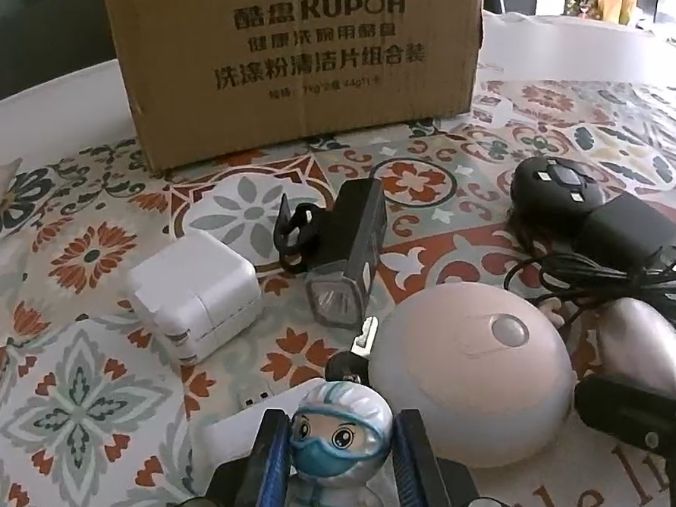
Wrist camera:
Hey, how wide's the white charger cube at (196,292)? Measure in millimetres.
45 mm

